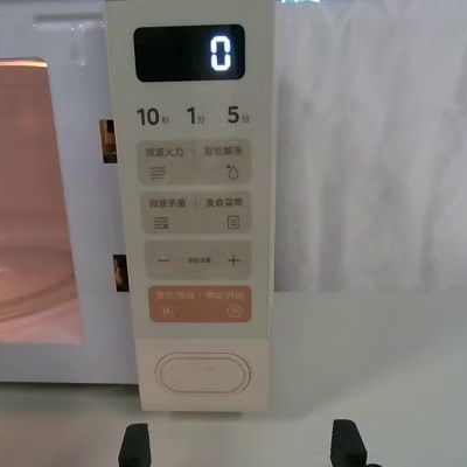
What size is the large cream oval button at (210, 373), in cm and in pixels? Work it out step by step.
Physical size ≈ 5.7 cm
Edges: (155, 373), (249, 373)
Size in pixels = 249 - 155 = 94 px
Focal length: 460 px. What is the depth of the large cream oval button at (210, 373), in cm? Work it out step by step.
Distance = focal length · physical size / size in pixels = 460 · 5.7 / 94 = 27.9 cm
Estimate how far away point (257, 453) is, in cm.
27.7
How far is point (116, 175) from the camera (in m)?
0.241
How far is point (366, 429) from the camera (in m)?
0.296
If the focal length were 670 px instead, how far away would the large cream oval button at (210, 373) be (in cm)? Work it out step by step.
Distance = focal length · physical size / size in pixels = 670 · 5.7 / 94 = 40.6 cm
